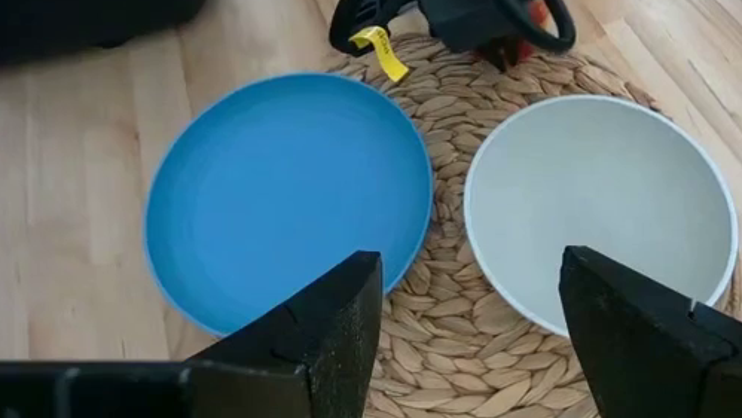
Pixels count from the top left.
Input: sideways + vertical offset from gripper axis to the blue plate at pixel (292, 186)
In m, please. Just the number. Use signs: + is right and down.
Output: (-0.11, 0.07)
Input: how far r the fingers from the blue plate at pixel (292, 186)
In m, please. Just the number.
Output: 0.27
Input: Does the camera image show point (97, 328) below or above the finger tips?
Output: Below.
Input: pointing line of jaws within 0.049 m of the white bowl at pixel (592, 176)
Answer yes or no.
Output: No.
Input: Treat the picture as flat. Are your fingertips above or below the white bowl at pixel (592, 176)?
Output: Below.
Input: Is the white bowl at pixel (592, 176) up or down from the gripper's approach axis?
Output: down
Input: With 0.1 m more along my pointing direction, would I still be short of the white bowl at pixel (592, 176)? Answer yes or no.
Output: Yes.
